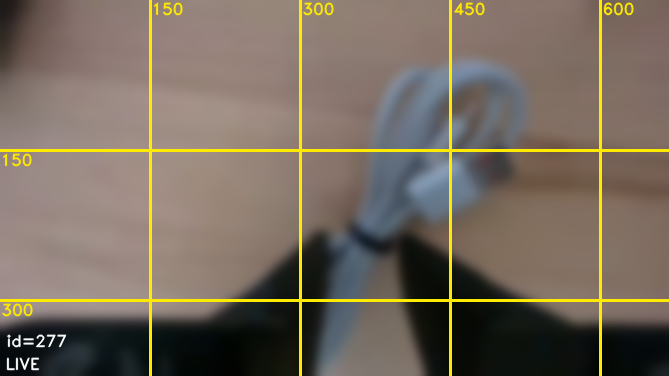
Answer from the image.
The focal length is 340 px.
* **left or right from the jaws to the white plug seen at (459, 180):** Right.
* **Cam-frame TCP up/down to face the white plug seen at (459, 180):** Up.
